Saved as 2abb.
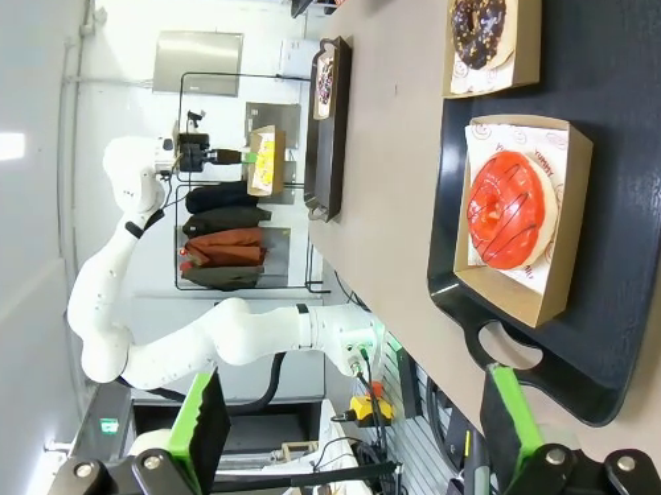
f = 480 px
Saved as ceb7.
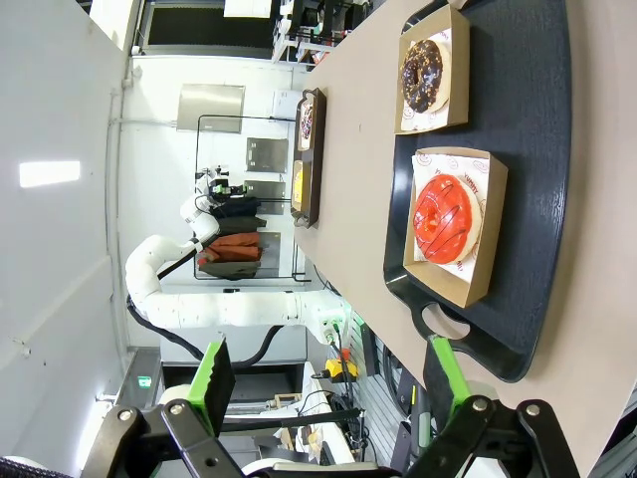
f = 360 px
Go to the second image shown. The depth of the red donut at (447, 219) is 35cm.
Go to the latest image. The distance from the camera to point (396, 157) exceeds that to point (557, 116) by 24cm.
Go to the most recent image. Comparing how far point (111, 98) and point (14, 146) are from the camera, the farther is point (111, 98).
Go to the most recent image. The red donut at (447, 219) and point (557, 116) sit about 15cm from each other.
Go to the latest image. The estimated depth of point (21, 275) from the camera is 185cm.
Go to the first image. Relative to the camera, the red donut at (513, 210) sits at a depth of 34cm.
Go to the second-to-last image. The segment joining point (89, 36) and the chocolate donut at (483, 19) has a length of 441cm.
